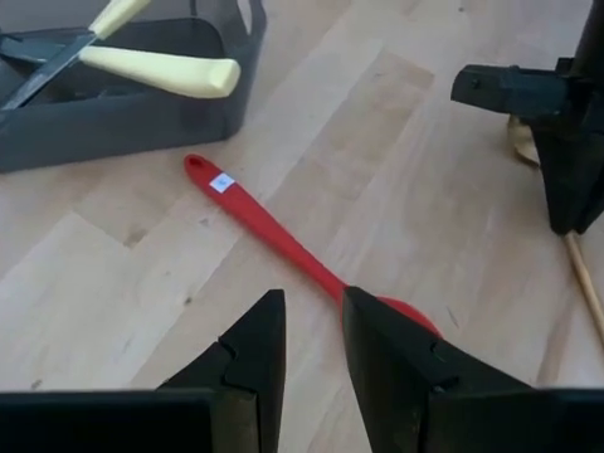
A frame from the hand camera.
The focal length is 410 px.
The red spoon near (269, 233) sits 24 cm from the camera.
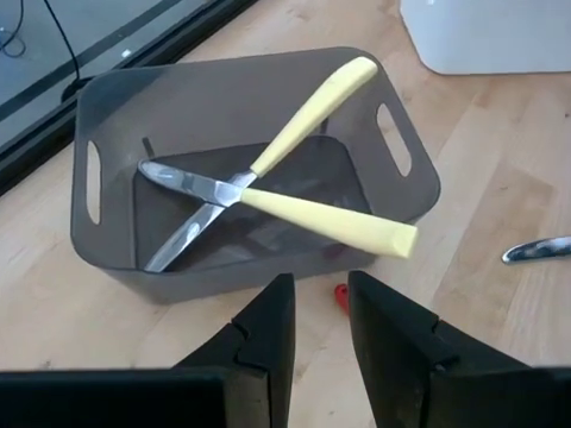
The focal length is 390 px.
The surface at (443, 194) sits 31 cm from the camera.
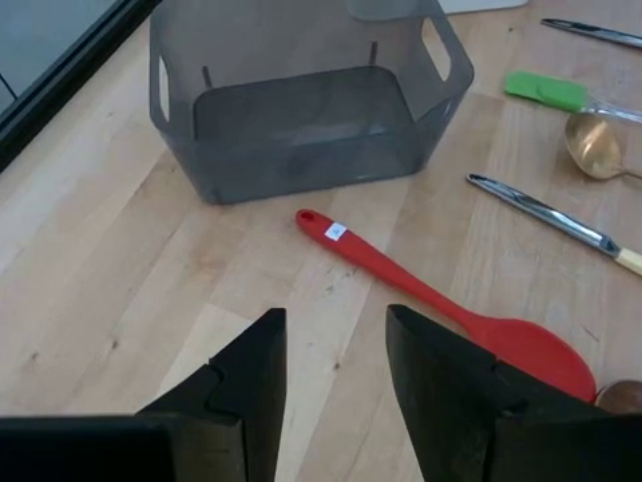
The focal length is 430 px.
The green spatula near (546, 91) sits 36 cm from the camera.
